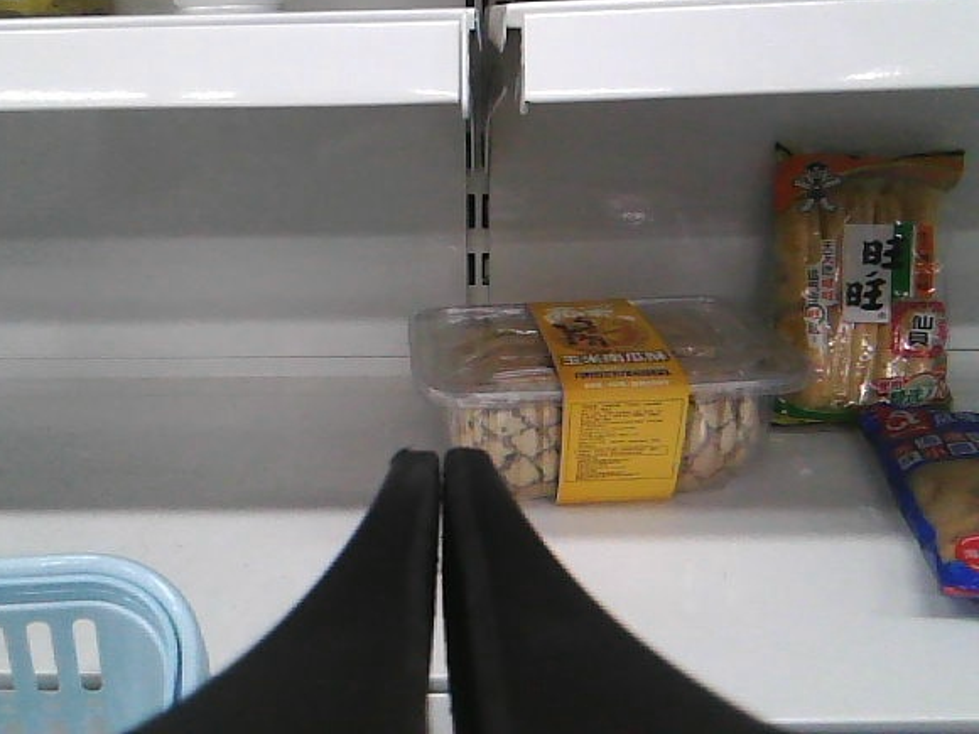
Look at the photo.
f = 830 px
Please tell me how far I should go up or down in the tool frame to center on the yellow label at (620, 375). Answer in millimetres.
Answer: Down by 140 millimetres
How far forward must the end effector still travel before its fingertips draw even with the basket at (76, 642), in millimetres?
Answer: 165 millimetres
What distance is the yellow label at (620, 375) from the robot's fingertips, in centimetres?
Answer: 37.9 centimetres
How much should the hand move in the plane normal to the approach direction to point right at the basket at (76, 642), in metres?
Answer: Left by 0.143 metres; down by 0.175 metres
